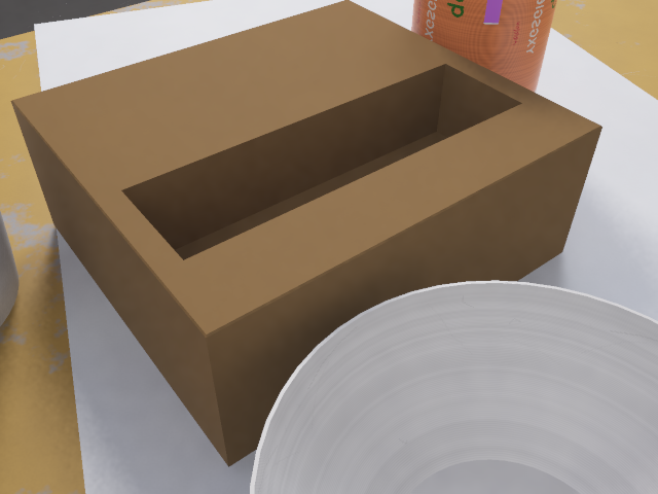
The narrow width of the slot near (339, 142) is 41 mm.
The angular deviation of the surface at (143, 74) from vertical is 90 degrees.
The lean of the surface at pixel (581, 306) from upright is 7 degrees.
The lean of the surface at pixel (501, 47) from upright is 0 degrees.
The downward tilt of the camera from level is 42 degrees.
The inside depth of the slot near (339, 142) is 33 mm.
